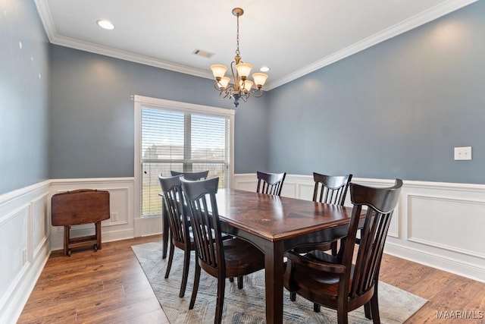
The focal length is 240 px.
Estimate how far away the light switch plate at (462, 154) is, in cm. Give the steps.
Edges: (453, 153), (471, 153)
Physical size ~ 17.6 cm
Apparent size = 471 - 453 = 18 px
Depth = focal length * physical size / apparent size = 240 * 17.6 / 18 = 234.7 cm
